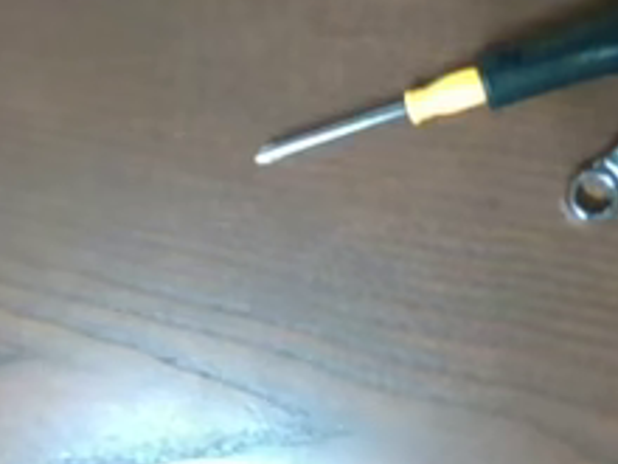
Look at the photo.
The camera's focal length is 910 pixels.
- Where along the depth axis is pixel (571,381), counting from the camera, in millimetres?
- approximately 279 mm
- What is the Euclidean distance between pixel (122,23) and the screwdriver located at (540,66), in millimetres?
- approximately 137 mm
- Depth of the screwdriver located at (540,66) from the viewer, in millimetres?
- approximately 266 mm
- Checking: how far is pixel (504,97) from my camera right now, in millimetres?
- approximately 270 mm
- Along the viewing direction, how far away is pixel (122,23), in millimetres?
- approximately 303 mm
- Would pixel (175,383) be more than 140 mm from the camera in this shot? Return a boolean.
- true
